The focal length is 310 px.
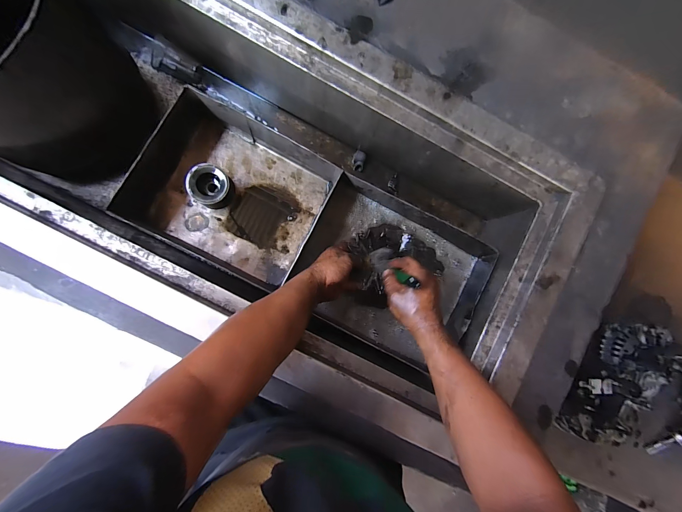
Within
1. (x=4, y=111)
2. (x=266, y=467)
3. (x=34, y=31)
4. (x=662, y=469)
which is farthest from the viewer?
(x=662, y=469)

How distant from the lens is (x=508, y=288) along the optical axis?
0.54 meters

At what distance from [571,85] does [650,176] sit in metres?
0.21

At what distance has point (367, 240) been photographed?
0.63 meters

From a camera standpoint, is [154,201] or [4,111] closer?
[4,111]

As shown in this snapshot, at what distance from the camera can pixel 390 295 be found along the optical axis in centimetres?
51.2

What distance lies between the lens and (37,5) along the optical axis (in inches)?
14.67

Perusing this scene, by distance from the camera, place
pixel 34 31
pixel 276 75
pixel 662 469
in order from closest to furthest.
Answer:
pixel 34 31 < pixel 276 75 < pixel 662 469

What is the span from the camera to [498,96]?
0.52 m

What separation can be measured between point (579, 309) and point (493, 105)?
367 millimetres

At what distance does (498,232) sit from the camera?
0.66 m

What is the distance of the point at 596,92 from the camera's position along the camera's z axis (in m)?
0.53

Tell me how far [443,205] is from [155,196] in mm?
625

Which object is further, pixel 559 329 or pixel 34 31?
pixel 559 329

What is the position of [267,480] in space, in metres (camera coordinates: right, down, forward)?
(-0.067, 0.206, 0.282)

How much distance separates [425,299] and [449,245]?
23.1 centimetres

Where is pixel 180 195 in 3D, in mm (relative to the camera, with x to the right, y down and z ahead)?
(-344, -129, 656)

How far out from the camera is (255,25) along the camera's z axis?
51.2cm

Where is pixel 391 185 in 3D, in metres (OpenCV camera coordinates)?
(0.115, -0.160, 0.698)

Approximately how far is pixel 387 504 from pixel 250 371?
194 millimetres

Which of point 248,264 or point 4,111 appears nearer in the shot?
point 4,111

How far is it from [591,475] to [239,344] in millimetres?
774

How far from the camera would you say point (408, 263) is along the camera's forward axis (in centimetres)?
52.0
